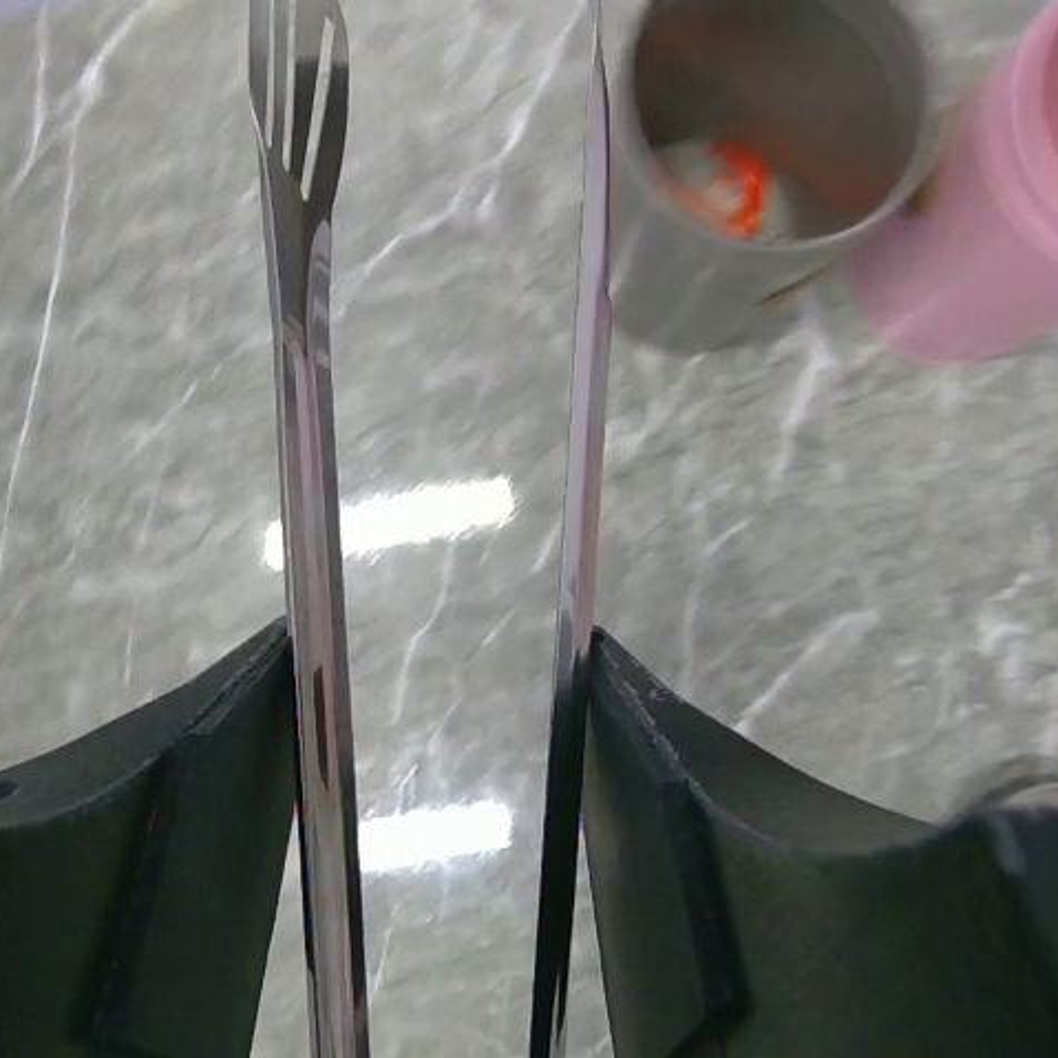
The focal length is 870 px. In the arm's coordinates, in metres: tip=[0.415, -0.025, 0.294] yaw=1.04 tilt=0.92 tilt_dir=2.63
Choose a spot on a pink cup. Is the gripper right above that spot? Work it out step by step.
Pink cup: pixel (1050, 219)
Where the gripper would land: (481, 594)
Error right in the image ≈ 0.192 m
Error up in the image ≈ 0.131 m
Image right, in the arm's axes = (cos(yaw), sin(yaw)) = (cos(1.04), sin(1.04)) = (0.506, 0.862)
Image up, in the arm's axes = (-sin(yaw), cos(yaw)) = (-0.862, 0.506)
Move = error right × image right + error up × image up = 0.192 × (0.506, 0.862) + 0.131 × (-0.862, 0.506) = (-0.016, 0.232) m
New position = tip + move = (0.415, -0.025) + (-0.016, 0.232) = (0.399, 0.207) m
Distance to move = √((-0.016)² + 0.232²) = 0.233 m
Lined up (within 0.02 m)? 0.233 ≥ 0.02, so no
